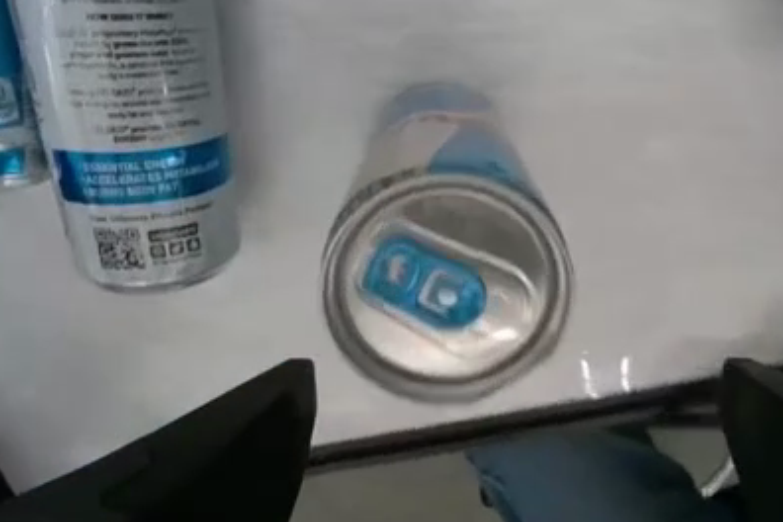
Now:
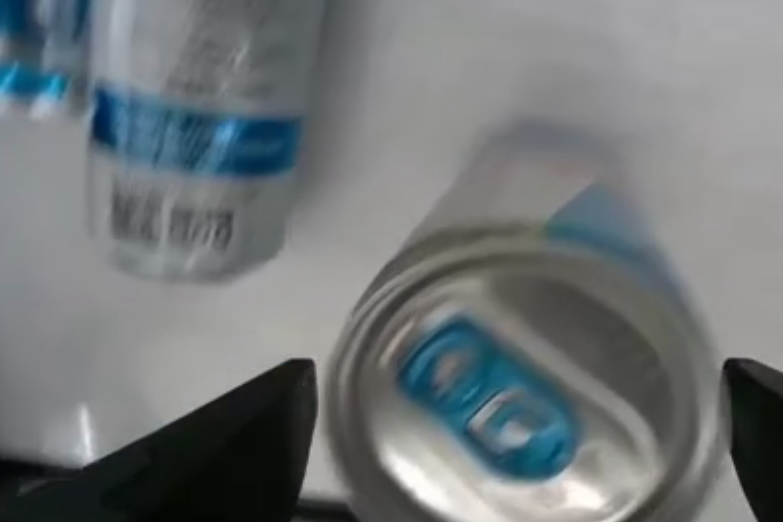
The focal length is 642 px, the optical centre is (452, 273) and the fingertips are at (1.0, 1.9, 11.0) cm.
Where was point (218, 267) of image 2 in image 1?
[196, 271]
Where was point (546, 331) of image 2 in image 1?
[447, 229]
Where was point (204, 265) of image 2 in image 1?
[185, 273]
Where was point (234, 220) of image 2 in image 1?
[199, 230]
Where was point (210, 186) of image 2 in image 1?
[172, 209]
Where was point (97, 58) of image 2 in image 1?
[48, 130]
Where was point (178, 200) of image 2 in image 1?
[150, 227]
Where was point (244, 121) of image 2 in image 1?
[184, 149]
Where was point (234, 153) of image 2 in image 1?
[183, 176]
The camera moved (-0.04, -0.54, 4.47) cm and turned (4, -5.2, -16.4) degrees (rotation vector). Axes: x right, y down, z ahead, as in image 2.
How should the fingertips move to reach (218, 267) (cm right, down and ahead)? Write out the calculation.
In image 1: (196, 271)
Lens distortion: small
With the camera's turn undone = (196, 271) rotated by (-4, 5.2, 16.4) degrees = (265, 253)
Disparity in x = 265 - 218 = 47 px
Pixels from centre = 265 - 452 = -187 px
Depth = (focal length × move right - pixels from centre × move ahead) / disparity = (642 × (-0.04) - (-187) × 4.47) / 47 = (-25.68 - (-835.89)) / 47 = 810.21 / 47 = 17.2 cm
Right of the camera = (x - centre x) × depth / focal length = (218 - 452) × 17.2 / 642 = -6.3 cm
Down from the camera = (y - centre y) × depth / focal length = (267 - 273) × 17.2 / 642 = -0.2 cm
Offset = (right, down, depth) - fingertips = (-6.3, -0.2, 17.2) - (1.0, 1.9, 11.0) = (-7.3, -2.1, 6.2) cm
Between the fingers? no
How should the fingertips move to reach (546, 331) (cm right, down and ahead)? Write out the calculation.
In image 1: (447, 229)
Lens distortion: small
With the camera's turn undone = (447, 229) rotated by (-4, 5.2, 16.4) degrees = (511, 282)
Disparity in y = 282 - 331 = -49 px
Pixels from centre = 282 - 273 = 9 px
Depth = (focal length × move down - pixels from centre × move ahead) / disparity = (642 × (-0.54) - 9 × 4.47) / (-49) = (-346.68 - 40.23) / (-49) = -386.91 / (-49) = 7.9 cm
Right of the camera = (x - centre x) × depth / focal length = (546 - 452) × 7.9 / 642 = 1.2 cm
Down from the camera = (y - centre y) × depth / focal length = (331 - 273) × 7.9 / 642 = 0.7 cm
Offset = (right, down, depth) - fingertips = (1.2, 0.7, 7.9) - (1.0, 1.9, 11.0) = (0.2, -1.2, -3.1) cm
Between the fingers? no
